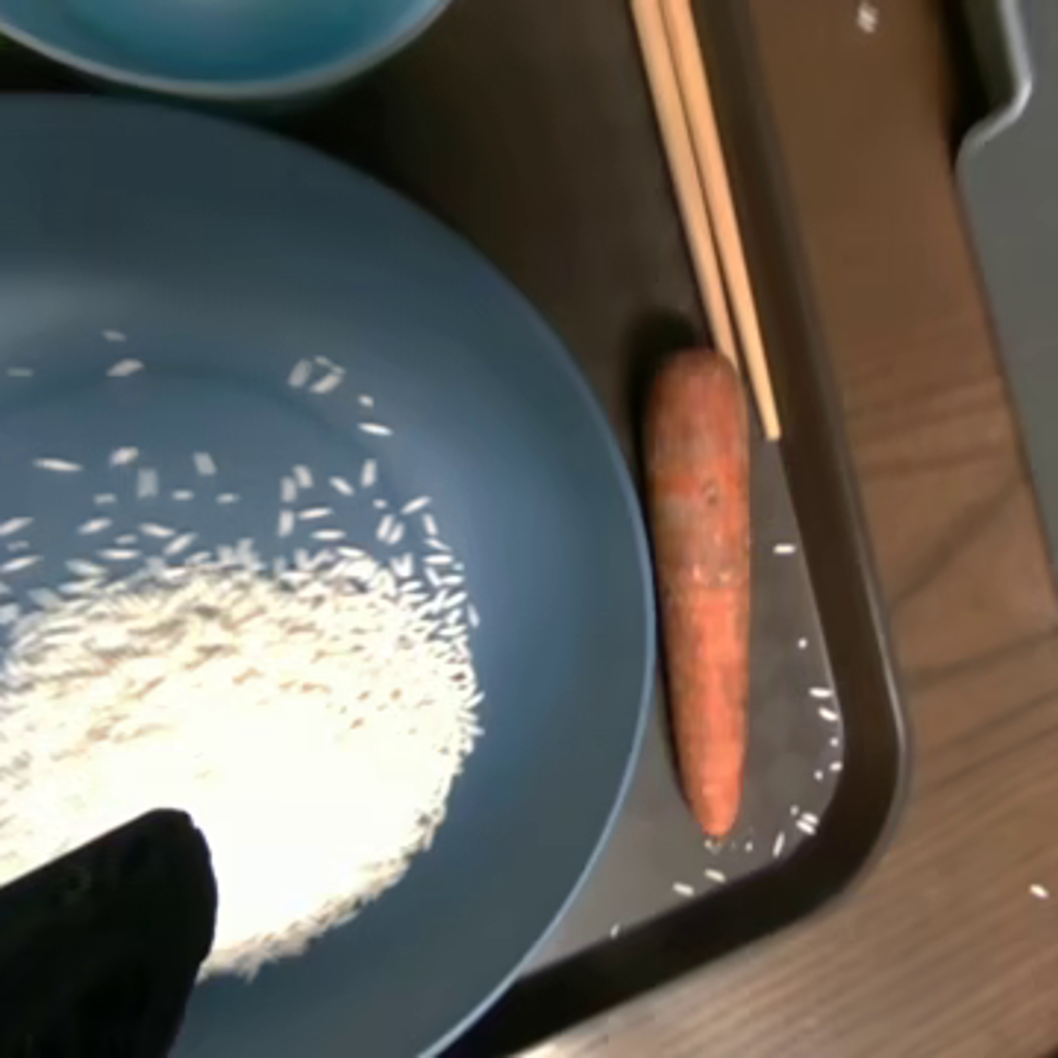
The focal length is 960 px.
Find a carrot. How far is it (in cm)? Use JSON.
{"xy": [692, 424], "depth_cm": 23.4}
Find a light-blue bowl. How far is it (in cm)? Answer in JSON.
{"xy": [201, 48], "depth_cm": 19.6}
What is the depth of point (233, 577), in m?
0.22
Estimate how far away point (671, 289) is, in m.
0.26
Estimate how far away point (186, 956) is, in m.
0.09
